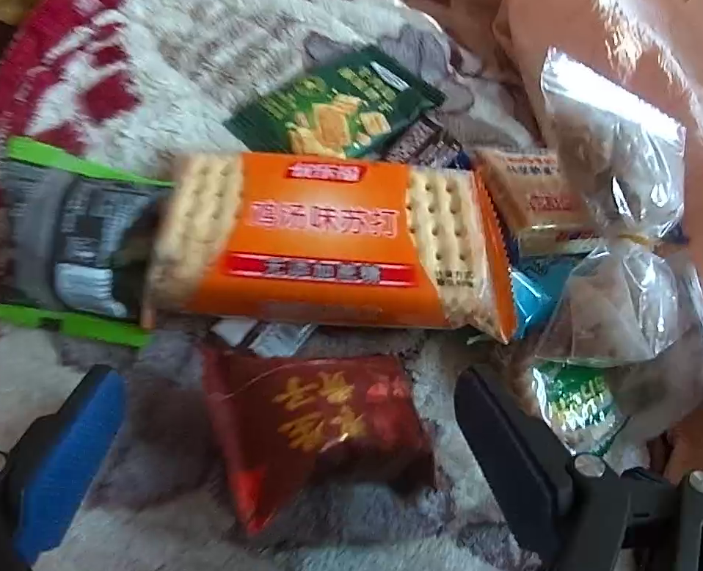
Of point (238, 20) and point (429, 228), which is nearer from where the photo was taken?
point (429, 228)

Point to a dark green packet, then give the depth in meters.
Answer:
(335,107), 0.183 meters

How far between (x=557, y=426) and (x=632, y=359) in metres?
0.039

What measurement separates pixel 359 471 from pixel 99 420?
0.068 m

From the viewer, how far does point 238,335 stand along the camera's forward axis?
0.466ft

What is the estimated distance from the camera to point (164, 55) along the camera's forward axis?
183 millimetres

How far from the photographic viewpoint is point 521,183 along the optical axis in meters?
0.182

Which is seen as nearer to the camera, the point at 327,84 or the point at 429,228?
the point at 429,228

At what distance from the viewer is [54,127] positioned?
0.153m

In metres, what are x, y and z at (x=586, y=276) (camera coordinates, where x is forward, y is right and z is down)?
(0.144, 0.083, -0.002)

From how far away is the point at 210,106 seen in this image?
0.177 metres

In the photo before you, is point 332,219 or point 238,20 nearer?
point 332,219

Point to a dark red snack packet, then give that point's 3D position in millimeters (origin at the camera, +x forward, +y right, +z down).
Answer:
(315,429), at (104, -8, 35)

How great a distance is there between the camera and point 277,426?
0.104 meters

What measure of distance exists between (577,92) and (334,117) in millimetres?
100

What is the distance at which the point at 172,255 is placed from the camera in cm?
12.5

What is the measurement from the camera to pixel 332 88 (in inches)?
7.36

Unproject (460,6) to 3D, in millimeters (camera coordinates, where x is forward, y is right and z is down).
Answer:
(303, 95, -218)

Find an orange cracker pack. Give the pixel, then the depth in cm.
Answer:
[323, 239], 13.5 cm

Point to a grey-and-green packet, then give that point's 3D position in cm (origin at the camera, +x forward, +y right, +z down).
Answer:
[74, 246], at (11.2, -7.9, -1.0)

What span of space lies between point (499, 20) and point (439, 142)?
0.637 ft
